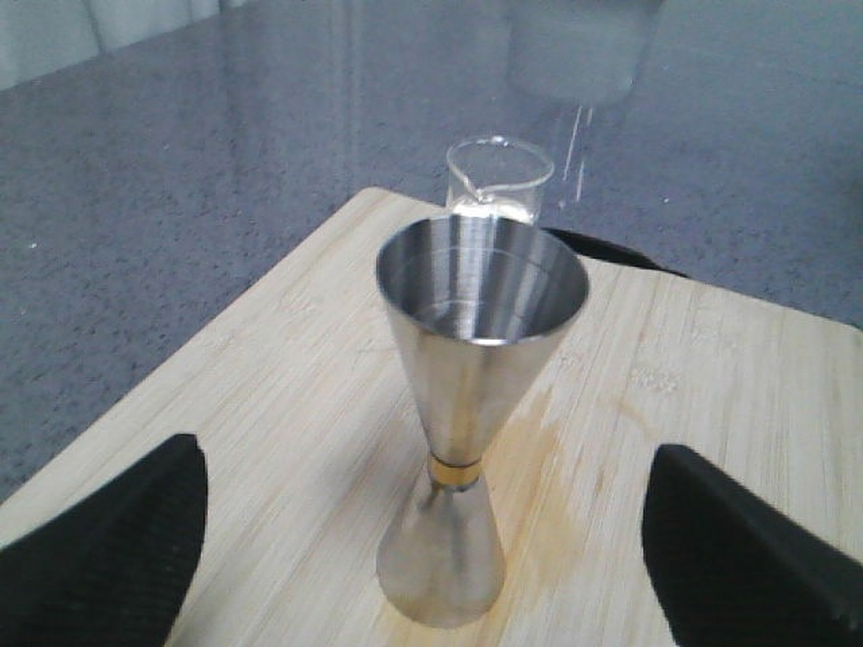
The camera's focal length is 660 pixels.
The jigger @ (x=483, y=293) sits six centimetres from the gripper's fingertips.
